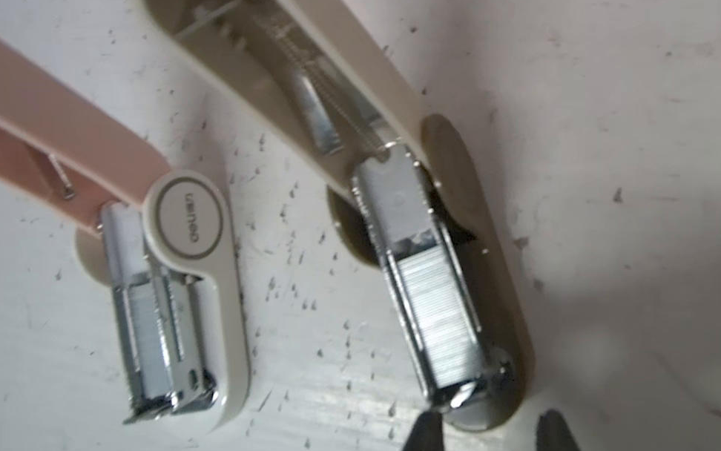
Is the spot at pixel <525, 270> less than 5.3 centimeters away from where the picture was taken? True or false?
false

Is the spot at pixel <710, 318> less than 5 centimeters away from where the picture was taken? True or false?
false

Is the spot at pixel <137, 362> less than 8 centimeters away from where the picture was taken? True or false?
false

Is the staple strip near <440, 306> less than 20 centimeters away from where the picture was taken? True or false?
true

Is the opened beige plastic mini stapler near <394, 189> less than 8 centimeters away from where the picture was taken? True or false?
false

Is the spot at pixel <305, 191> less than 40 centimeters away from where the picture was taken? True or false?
true

